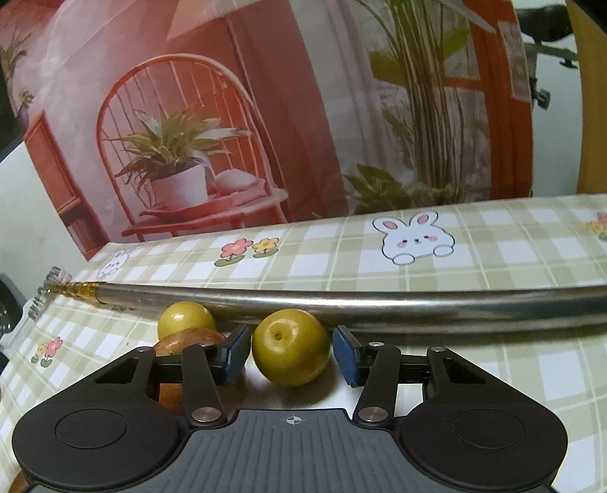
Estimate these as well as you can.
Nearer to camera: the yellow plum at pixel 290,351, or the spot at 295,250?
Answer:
the yellow plum at pixel 290,351
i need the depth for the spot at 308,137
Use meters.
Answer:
approx. 0.46 m
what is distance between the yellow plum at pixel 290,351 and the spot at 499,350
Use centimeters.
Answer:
approx. 13 cm
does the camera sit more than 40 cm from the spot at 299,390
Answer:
no
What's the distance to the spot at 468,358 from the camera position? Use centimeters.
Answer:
approx. 14 cm
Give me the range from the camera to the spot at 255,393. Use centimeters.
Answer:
approx. 17 cm
